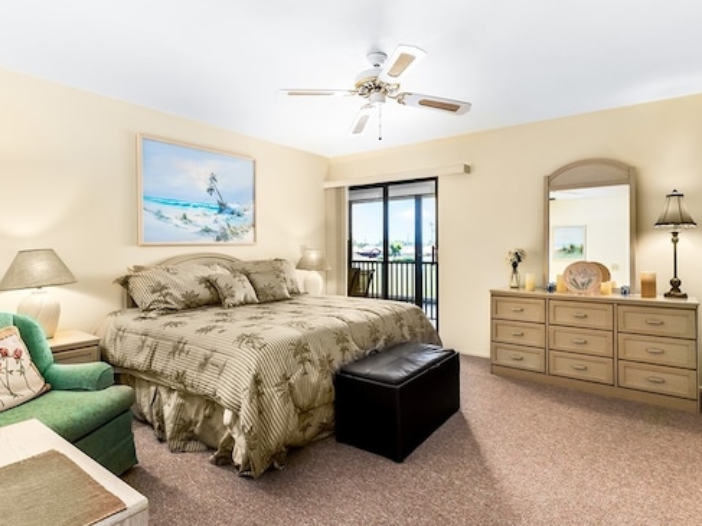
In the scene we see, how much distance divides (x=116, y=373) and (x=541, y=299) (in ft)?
11.5

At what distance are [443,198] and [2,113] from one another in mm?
3954

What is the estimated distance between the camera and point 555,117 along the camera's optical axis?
3.82m

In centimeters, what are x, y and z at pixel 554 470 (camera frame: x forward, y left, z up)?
(222, -112, -114)

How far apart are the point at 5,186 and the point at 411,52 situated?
115 inches

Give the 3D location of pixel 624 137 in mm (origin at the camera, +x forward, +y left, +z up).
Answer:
(3529, -2477, 1137)

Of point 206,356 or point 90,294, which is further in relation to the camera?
point 90,294

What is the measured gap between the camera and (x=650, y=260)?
346 centimetres

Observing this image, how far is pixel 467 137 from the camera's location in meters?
4.40

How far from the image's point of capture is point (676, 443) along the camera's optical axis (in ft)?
8.19

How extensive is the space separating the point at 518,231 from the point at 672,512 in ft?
8.91

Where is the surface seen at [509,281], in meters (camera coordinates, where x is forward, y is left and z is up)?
(4.13, -1.65, -0.19)

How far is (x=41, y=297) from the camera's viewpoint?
281cm

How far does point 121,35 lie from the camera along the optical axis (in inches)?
94.4

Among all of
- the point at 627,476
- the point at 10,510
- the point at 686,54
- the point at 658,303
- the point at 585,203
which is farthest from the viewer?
the point at 585,203

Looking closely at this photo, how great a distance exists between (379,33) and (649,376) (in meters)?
3.19

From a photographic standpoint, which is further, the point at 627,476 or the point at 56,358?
the point at 56,358

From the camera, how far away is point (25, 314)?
268cm

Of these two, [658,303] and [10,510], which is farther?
[658,303]

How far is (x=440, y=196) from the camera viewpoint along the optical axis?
15.2 ft

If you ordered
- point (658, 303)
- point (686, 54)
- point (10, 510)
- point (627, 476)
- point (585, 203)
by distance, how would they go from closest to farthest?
point (10, 510) → point (627, 476) → point (686, 54) → point (658, 303) → point (585, 203)

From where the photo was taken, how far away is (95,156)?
3.34 m

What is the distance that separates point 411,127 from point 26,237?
3.46 metres
